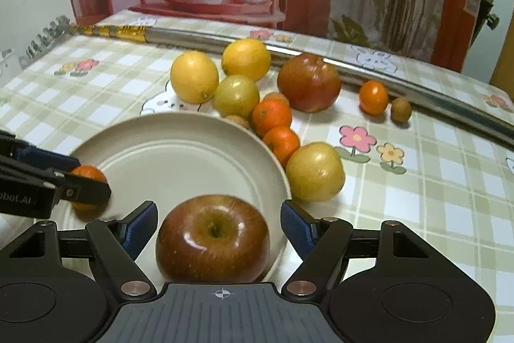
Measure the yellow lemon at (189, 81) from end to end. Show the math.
Real span ≈ 5.3 cm
Edge pixels: (177, 94), (211, 60)
Apparent span = √((211 − 177)² + (94 − 60)²) = 48 px
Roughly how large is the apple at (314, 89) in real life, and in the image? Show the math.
Real span ≈ 6.5 cm
Edge pixels: (292, 58), (328, 108)
Apparent span = √((328 − 292)² + (108 − 58)²) = 62 px
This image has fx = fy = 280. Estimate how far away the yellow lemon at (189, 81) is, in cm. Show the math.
Depth = focal length × real span / apparent span = 280 × 5.3 / 48 = 30.9 cm
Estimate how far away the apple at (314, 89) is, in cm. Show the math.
Depth = focal length × real span / apparent span = 280 × 6.5 / 62 = 29.4 cm
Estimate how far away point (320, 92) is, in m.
0.274
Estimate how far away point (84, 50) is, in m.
0.471
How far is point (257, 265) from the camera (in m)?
0.132
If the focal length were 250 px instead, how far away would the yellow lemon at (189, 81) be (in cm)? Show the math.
Depth = focal length × real span / apparent span = 250 × 5.3 / 48 = 27.6 cm
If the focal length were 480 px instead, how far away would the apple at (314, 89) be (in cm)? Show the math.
Depth = focal length × real span / apparent span = 480 × 6.5 / 62 = 50.3 cm
